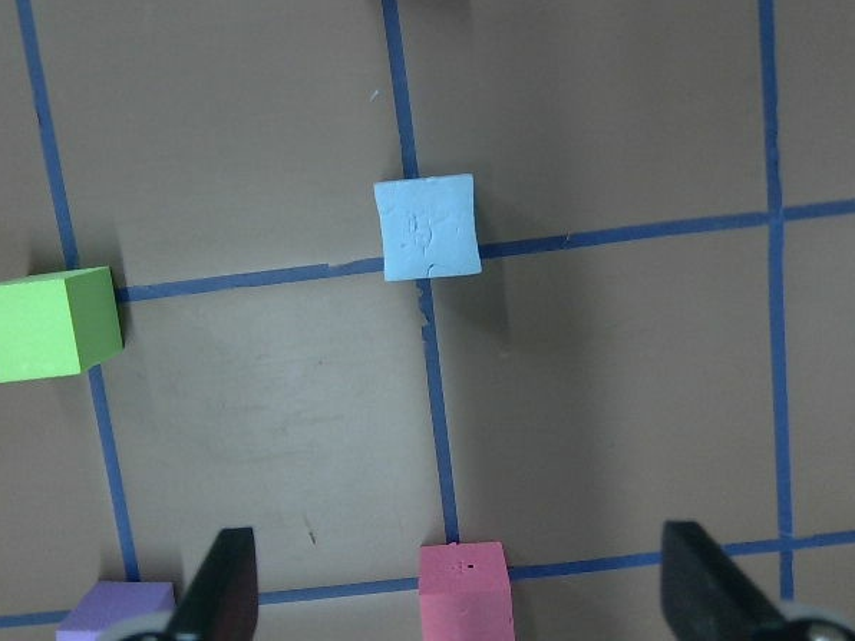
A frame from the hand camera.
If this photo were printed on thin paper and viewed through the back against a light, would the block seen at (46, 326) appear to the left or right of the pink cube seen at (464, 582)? right
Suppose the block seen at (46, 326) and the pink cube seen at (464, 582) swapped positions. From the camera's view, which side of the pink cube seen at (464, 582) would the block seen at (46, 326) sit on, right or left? right
